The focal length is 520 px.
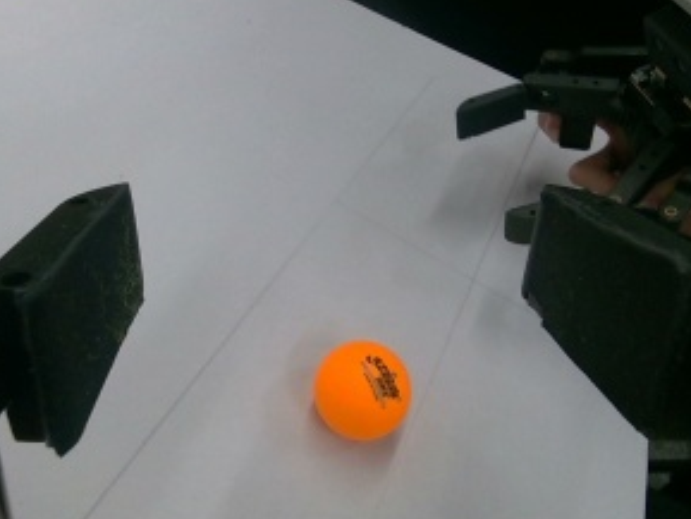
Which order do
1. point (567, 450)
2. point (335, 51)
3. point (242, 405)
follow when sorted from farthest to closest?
1. point (335, 51)
2. point (567, 450)
3. point (242, 405)

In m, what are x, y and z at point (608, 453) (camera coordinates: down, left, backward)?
(0.093, -0.125, -0.258)

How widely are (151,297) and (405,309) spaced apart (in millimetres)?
129

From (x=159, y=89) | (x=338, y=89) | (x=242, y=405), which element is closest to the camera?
(x=242, y=405)

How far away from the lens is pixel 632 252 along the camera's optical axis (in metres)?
0.083

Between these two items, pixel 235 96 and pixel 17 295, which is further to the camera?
pixel 235 96

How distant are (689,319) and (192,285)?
0.211 metres

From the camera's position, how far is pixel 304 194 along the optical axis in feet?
1.018

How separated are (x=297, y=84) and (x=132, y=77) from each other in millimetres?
117

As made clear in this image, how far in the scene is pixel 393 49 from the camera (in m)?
0.458

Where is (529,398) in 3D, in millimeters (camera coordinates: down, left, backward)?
(69, -90, -264)

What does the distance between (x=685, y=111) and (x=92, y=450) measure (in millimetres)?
308

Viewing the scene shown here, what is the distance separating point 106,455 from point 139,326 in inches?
2.28

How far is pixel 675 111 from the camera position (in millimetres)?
267

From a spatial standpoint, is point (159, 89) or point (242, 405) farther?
point (159, 89)

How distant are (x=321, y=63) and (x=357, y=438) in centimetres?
30.5

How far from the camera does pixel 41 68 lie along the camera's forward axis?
315 millimetres

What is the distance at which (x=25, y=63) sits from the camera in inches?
12.34

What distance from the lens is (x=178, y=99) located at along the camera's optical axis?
0.334 m

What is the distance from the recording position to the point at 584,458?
0.827 feet

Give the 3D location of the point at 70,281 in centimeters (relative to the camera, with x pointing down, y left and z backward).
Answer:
(0.3, 4.1, -7.4)

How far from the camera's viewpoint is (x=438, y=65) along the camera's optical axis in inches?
18.12
